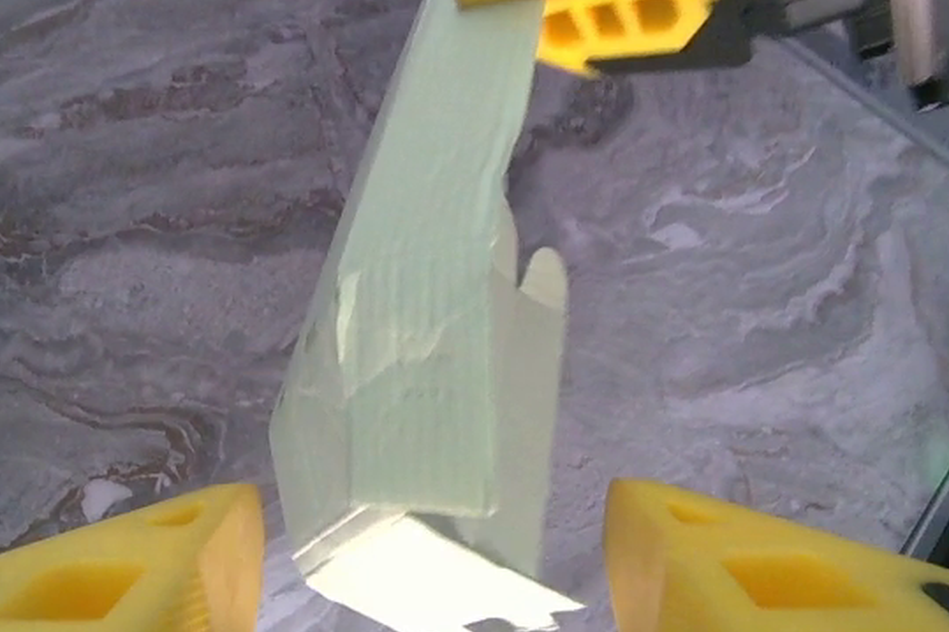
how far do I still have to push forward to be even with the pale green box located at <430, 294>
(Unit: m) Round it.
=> 0.04 metres
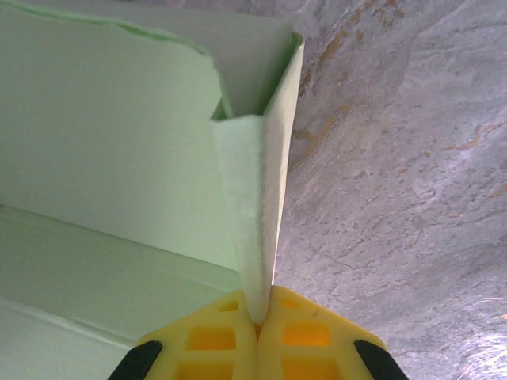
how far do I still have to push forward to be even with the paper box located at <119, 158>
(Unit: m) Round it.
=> 0.06 metres
